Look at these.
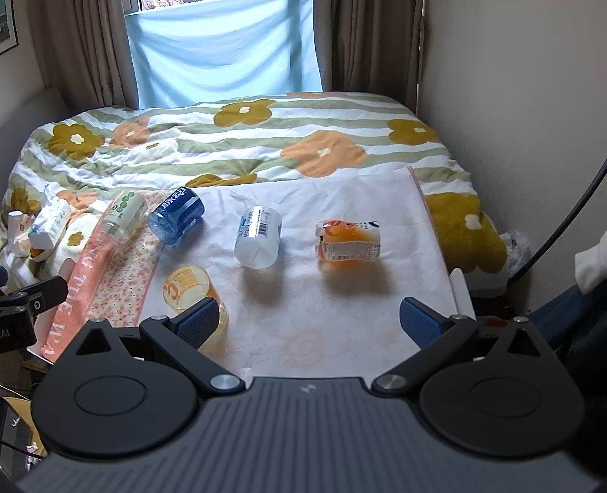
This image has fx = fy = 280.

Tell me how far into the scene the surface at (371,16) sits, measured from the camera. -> 1.092 m
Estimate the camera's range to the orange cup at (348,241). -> 0.369 m
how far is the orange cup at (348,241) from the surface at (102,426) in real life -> 0.349 m
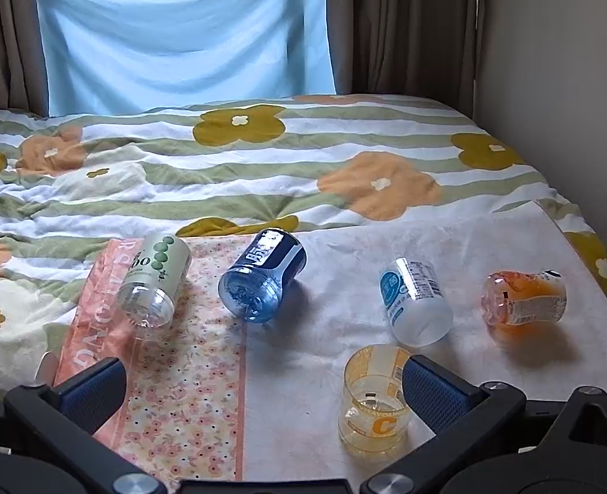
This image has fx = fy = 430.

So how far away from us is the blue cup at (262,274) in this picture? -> 0.409 m
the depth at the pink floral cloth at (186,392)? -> 0.370 m
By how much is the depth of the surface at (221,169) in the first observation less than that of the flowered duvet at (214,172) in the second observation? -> 0.135 m
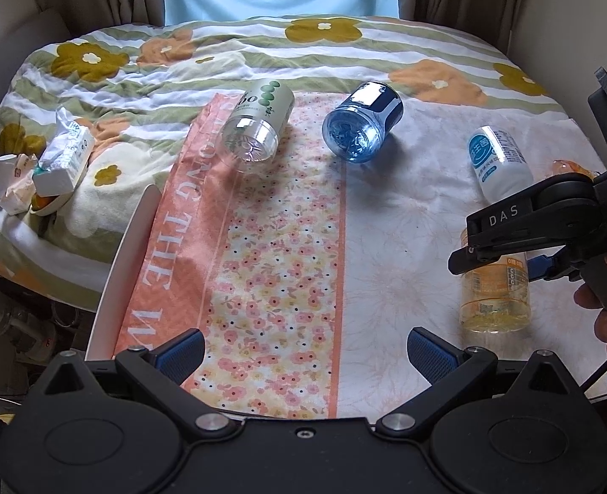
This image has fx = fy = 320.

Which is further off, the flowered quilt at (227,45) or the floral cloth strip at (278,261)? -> the flowered quilt
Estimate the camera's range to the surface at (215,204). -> 0.308 m
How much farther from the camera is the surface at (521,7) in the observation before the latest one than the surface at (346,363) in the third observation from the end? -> 0.791 m
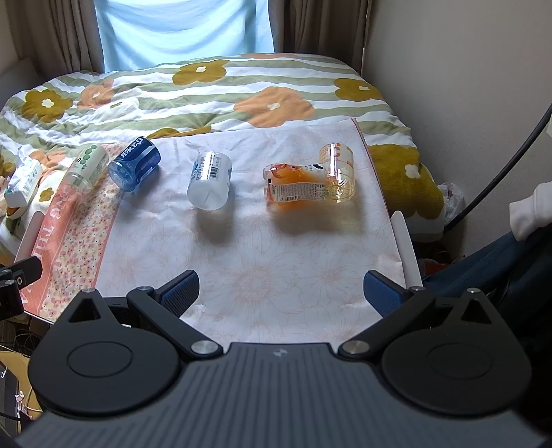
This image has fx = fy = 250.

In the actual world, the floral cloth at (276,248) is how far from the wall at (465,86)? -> 0.817 m
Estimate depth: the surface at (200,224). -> 0.369 m
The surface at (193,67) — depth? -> 1.051 m
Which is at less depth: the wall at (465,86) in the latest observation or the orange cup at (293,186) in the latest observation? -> the orange cup
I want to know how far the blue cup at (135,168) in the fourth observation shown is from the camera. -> 0.377 m
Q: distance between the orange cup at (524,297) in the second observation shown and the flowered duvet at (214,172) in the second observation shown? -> 0.805 m
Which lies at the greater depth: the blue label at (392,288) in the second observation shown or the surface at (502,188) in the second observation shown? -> the surface at (502,188) in the second observation shown
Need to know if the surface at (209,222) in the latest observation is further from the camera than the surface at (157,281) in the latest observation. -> yes
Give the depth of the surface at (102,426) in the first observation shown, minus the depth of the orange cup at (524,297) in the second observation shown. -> -0.364 m
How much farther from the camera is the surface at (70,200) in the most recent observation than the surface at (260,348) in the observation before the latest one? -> 0.151 m
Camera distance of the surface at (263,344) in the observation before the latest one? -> 0.235 m
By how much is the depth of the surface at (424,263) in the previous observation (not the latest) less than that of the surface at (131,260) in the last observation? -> 0.062 m
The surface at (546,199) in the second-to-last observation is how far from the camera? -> 0.135 m
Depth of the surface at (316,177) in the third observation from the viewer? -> 0.322 m
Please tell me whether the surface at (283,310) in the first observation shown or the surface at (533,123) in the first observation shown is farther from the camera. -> the surface at (533,123) in the first observation shown
